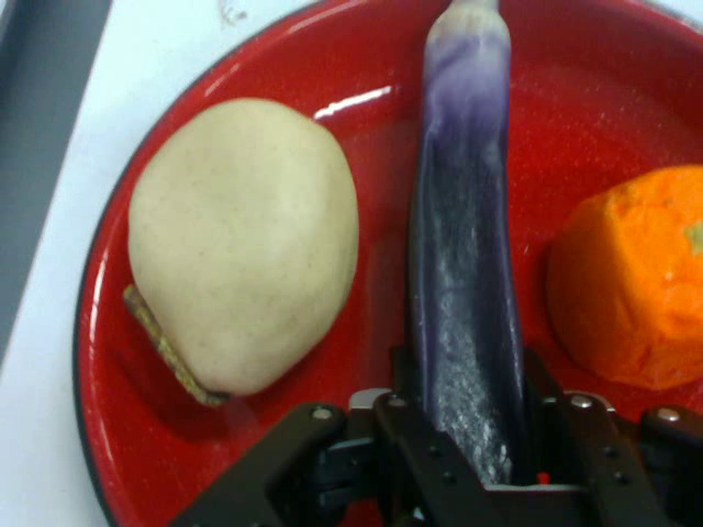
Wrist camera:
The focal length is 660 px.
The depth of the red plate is 25.9 centimetres.
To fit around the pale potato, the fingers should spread 7.8 centimetres.
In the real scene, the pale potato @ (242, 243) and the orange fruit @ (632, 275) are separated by 10.4 centimetres, point to point.
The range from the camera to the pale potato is 18.3 centimetres.
